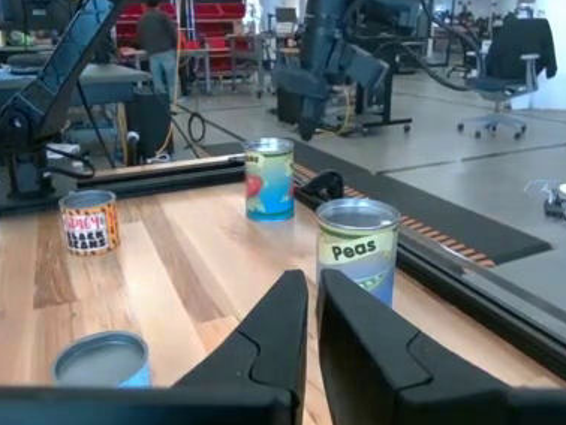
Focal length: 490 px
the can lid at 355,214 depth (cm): 40
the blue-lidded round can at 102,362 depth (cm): 35
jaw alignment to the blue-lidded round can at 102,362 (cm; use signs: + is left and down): (13, 17)
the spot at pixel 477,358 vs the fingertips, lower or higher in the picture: lower
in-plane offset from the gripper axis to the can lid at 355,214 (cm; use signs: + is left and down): (-6, 9)
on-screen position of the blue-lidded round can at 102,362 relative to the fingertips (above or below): below
